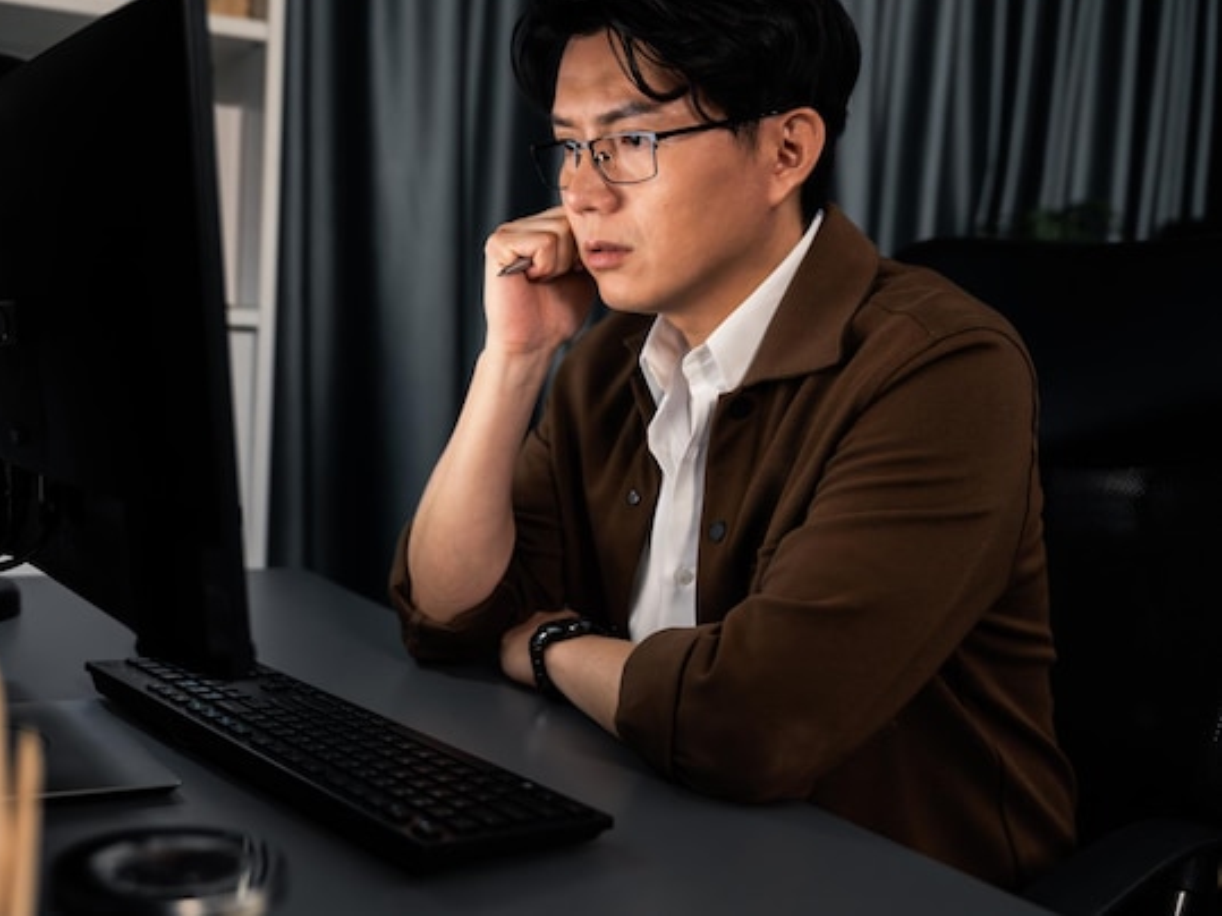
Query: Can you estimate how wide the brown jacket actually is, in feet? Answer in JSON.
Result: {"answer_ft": 1.5}
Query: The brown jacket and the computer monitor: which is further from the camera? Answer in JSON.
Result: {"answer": "brown jacket"}
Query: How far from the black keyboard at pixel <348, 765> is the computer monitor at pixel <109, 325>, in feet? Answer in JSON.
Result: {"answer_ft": 0.9}
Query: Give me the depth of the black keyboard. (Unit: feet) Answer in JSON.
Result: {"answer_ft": 4.1}
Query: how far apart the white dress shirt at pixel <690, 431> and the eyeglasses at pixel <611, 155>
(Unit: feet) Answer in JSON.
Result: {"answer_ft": 0.7}
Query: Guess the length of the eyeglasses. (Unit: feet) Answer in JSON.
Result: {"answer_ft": 0.5}
